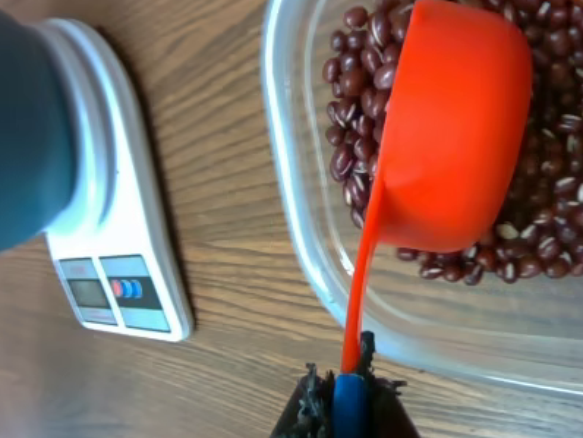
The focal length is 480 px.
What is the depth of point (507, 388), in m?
0.188
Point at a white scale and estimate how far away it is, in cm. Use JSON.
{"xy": [107, 232], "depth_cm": 31.2}
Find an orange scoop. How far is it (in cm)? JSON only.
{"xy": [462, 85], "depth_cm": 10.6}
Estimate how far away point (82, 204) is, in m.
0.293
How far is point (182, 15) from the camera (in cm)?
26.1
